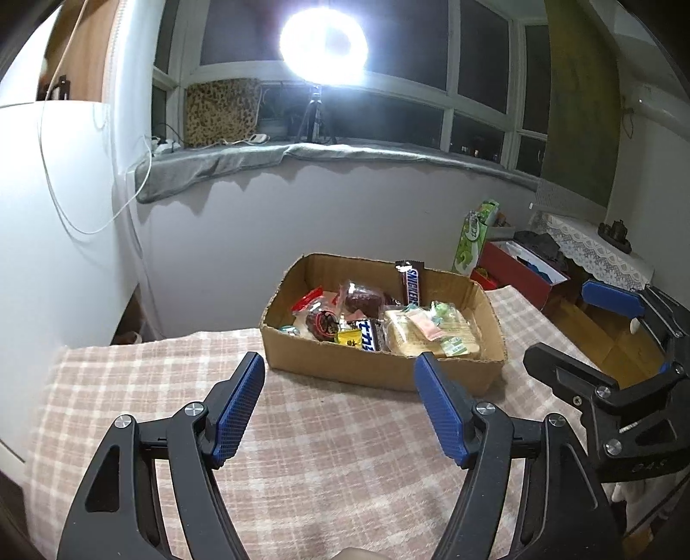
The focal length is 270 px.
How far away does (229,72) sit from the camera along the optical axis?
2.877 feet

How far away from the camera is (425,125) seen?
1385 mm

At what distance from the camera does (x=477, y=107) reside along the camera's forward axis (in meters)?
1.363

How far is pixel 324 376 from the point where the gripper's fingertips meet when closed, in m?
0.152

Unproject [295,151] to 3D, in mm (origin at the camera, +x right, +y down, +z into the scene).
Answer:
(-111, -335, 591)

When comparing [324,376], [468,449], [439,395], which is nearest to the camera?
[468,449]

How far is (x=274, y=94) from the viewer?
100.0 cm

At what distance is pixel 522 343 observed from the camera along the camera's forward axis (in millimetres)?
330

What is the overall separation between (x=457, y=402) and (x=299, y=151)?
0.656 metres

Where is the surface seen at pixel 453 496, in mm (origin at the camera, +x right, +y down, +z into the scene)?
(99, 182, 161)

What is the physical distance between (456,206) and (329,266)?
0.673 meters

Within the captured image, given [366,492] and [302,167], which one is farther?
[302,167]

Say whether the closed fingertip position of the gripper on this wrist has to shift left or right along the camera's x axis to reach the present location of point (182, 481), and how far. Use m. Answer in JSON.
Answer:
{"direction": "left", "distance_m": 0.039}

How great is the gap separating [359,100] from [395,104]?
22.9 centimetres

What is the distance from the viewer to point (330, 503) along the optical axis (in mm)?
162

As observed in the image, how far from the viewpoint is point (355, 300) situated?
13.84 inches

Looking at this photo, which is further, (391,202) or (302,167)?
(391,202)

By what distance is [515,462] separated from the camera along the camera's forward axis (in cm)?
17.8

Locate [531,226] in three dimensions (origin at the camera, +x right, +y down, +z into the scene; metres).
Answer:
(0.945, -0.297, 1.036)

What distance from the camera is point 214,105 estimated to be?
930mm

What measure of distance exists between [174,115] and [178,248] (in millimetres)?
829

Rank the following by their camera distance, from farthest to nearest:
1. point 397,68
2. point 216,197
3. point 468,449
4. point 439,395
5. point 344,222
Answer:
point 397,68 → point 344,222 → point 216,197 → point 439,395 → point 468,449

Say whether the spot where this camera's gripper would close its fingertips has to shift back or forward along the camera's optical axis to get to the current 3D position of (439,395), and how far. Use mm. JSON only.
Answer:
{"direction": "back", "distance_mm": 44}

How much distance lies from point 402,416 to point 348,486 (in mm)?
91

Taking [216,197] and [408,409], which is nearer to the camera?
[408,409]

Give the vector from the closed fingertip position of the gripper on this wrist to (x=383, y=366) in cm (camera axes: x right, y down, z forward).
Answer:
(4.1, 4.0, 10.9)

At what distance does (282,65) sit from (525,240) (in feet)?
4.536
